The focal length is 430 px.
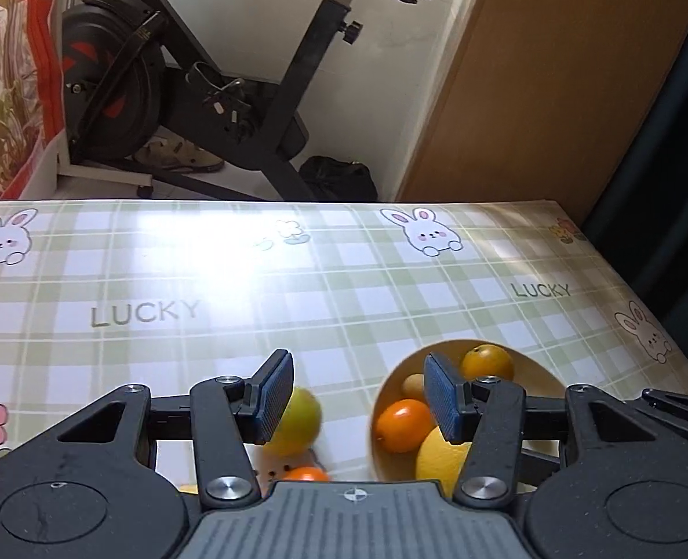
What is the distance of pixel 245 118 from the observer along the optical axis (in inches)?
38.31

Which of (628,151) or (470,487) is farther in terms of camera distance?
(628,151)

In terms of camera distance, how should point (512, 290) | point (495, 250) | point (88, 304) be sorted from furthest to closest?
1. point (495, 250)
2. point (512, 290)
3. point (88, 304)

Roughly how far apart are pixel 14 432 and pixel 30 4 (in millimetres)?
888

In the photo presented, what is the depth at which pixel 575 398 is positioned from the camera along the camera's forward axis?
88 millimetres

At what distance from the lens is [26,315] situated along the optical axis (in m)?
0.28

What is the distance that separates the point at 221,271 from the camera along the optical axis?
1.208ft

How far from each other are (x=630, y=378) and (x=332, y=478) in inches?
13.25

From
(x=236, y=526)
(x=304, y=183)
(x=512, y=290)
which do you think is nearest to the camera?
(x=236, y=526)

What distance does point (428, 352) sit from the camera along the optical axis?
32.3 cm

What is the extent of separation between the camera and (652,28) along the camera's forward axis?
1.369 ft

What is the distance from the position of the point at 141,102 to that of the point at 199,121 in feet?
0.55

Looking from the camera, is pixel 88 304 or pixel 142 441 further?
pixel 88 304

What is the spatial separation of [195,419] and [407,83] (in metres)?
1.30

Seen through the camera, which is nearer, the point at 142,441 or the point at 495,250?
the point at 142,441

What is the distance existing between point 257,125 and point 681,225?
2.990ft

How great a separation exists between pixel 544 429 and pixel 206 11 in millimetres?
1344

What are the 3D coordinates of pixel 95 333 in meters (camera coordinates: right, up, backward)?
(-0.188, -0.043, -0.290)

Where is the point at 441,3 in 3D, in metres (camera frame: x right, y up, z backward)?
(0.267, 0.767, -1.011)

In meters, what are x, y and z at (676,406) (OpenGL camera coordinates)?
(0.202, -0.081, -0.200)

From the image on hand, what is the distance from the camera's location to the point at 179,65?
896mm

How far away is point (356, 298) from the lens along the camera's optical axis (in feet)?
1.26

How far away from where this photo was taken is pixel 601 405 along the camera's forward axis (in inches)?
3.24
